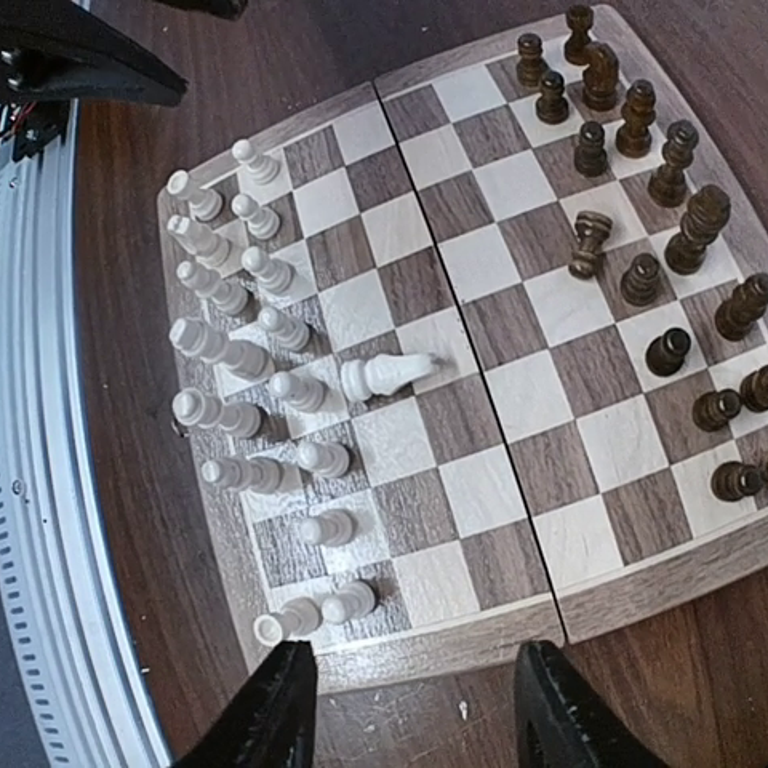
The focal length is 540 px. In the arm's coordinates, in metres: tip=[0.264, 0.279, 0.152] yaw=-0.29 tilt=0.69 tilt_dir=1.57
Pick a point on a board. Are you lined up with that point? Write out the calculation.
Board: at (528, 492)
Spot straight below the gripper: (484, 586)
Offset right in the picture ~ 0.018 m
Offset up in the picture ~ 0.037 m
Picture right, in the arm's axes = (cos(yaw), sin(yaw)) = (cos(-0.29), sin(-0.29)) = (0.958, -0.286)
Picture up, in the arm's axes = (-sin(yaw), cos(yaw)) = (0.286, 0.958)
Move = offset right * picture right + offset up * picture up = 0.018 * (0.958, -0.286) + 0.037 * (0.286, 0.958) = (0.028, 0.030) m
Target = tip + move = (0.264, 0.279) + (0.028, 0.030) = (0.292, 0.309) m
Length of the move = sqrt(0.028**2 + 0.030**2) = 0.041 m
Lined up (within 0.02 m)? 0.041 >= 0.02, so no
